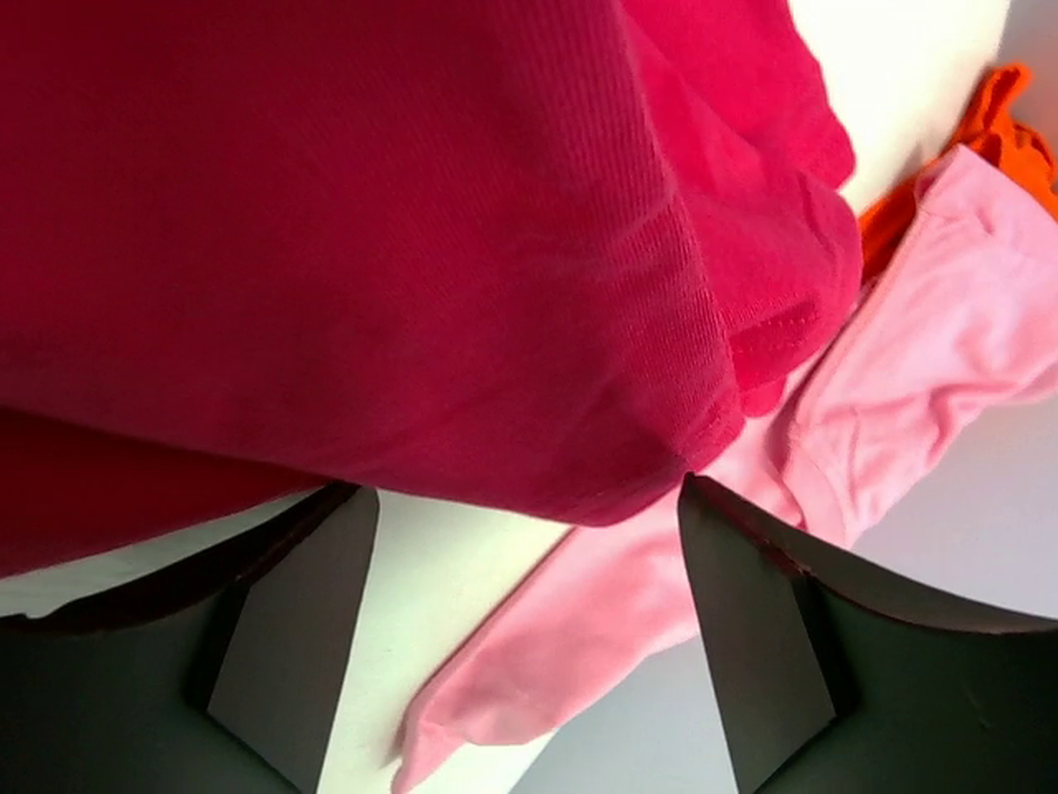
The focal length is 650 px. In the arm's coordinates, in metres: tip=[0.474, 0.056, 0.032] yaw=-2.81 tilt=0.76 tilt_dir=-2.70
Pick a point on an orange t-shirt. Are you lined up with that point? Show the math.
Orange t-shirt: pixel (989, 131)
Spot straight below the gripper: (523, 485)
Offset right in the picture ~ 0.306 m
Offset up in the picture ~ -0.010 m (measured parallel to the ground, though from here the point appears above the landing spot)
Picture right, in the arm's axes = (cos(yaw), sin(yaw)) = (cos(-2.81), sin(-2.81)) = (-0.946, -0.326)
Picture up, in the arm's axes = (-sin(yaw), cos(yaw)) = (0.326, -0.946)
Move = offset right * picture right + offset up * picture up = 0.306 * (-0.946, -0.326) + (-0.010) * (0.326, -0.946) = (-0.293, -0.090) m
New position = tip + move = (0.474, 0.056) + (-0.293, -0.090) = (0.181, -0.034) m
Distance to move = sqrt((-0.293)**2 + (-0.090)**2) = 0.307 m
Lined up (within 0.02 m)? 0.307 >= 0.02, so no
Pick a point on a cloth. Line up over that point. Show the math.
Cloth: pixel (953, 338)
Spot straight below the gripper: (523, 485)
Offset right in the picture ~ 0.232 m
Offset up in the picture ~ -0.072 m (measured parallel to the ground, though from here the point appears above the landing spot)
Picture right, in the arm's axes = (cos(yaw), sin(yaw)) = (cos(-2.81), sin(-2.81)) = (-0.946, -0.326)
Picture up, in the arm's axes = (-sin(yaw), cos(yaw)) = (0.326, -0.946)
Move = offset right * picture right + offset up * picture up = 0.232 * (-0.946, -0.326) + (-0.072) * (0.326, -0.946) = (-0.243, -0.008) m
New position = tip + move = (0.474, 0.056) + (-0.243, -0.008) = (0.231, 0.048) m
Distance to move = sqrt((-0.243)**2 + (-0.008)**2) = 0.243 m
Lined up before moving (within 0.02 m)? 0.243 >= 0.02, so no
